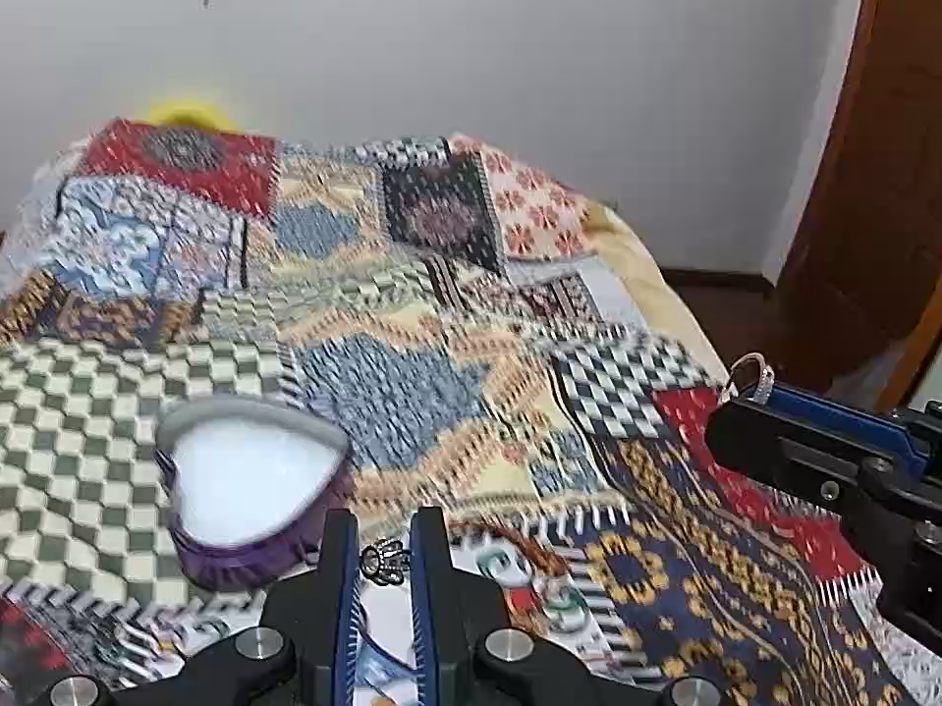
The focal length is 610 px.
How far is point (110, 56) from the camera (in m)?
1.173
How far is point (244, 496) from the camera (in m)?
0.278
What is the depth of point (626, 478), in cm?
33.7
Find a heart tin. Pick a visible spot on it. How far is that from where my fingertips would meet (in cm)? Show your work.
Where the fingertips would meet: at (386, 532), depth ≈ 13.1 cm
Heart tin: at (249, 495), depth ≈ 27.8 cm
Ahead = object depth − fingertip depth = 27.8 − 13.1 = 14.7 cm
Right of the fingertips ≈ -6.5 cm
Down from the fingertips ≈ 2.2 cm
Total distance = √(ahead² + right² + down²) = √(14.7² + (-6.5)² + 2.2²) = 16.2 cm
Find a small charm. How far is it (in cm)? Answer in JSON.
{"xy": [384, 561], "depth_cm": 24.9}
